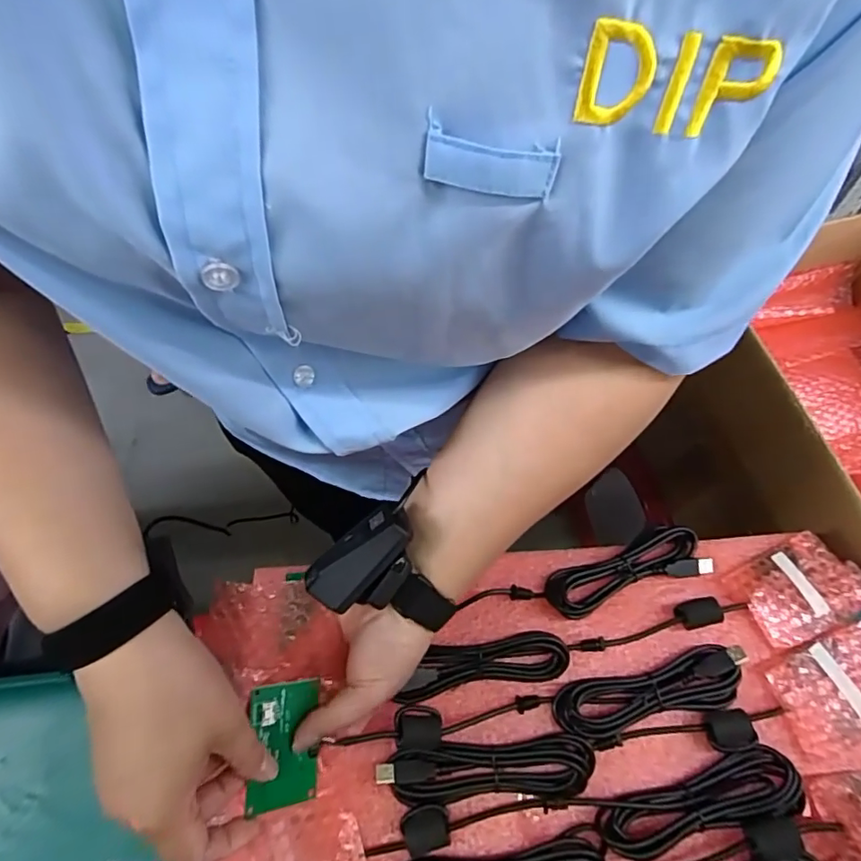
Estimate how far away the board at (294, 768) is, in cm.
33.6
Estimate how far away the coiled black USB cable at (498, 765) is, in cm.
39.2
